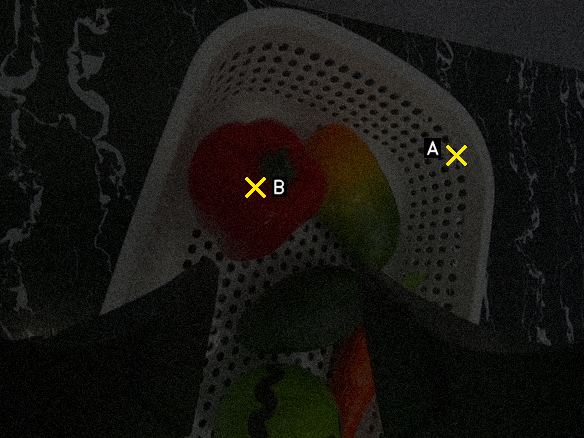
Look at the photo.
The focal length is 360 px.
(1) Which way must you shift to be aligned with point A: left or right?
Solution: right
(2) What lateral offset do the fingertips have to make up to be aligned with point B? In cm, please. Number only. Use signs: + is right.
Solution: -1.9
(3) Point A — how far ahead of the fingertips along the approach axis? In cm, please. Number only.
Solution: 13.6
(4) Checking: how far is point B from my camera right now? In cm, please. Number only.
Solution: 19.4
